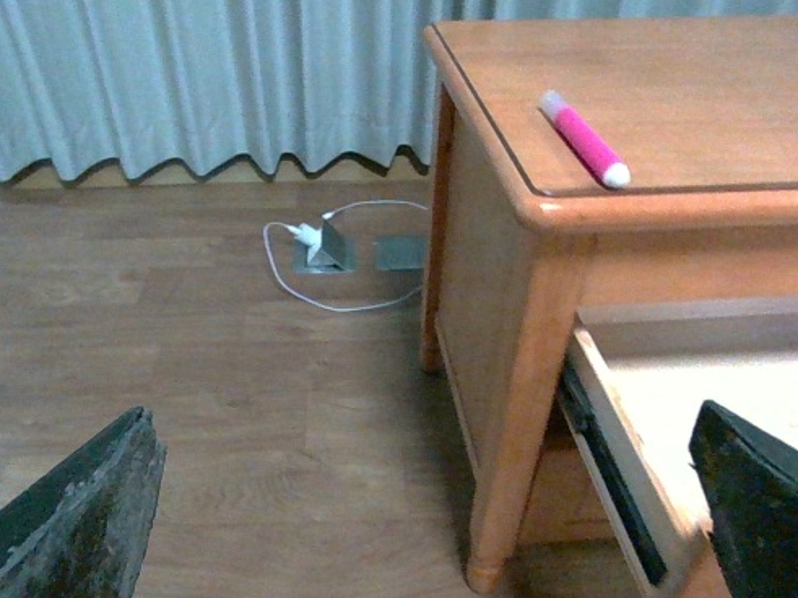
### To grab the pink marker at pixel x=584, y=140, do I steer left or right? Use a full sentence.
Relative to my fingers, the pink marker at pixel x=584, y=140 is on my right.

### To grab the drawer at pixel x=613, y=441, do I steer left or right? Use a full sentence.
Relative to my fingers, the drawer at pixel x=613, y=441 is on my right.

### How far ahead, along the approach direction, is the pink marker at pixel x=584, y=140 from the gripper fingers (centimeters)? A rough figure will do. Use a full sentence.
Depth-wise, along the approach, the pink marker at pixel x=584, y=140 lies in front of the fingers by 34 centimeters.

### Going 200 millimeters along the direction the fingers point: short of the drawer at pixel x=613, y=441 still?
Yes

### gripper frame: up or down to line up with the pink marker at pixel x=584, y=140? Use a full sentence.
In gripper coordinates, pointing straight at the pink marker at pixel x=584, y=140 requires the gripper to move down.

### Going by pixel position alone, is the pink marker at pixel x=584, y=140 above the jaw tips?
Yes.

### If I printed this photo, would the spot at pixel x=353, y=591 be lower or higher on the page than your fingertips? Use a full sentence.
The spot at pixel x=353, y=591 is lower in the photo.

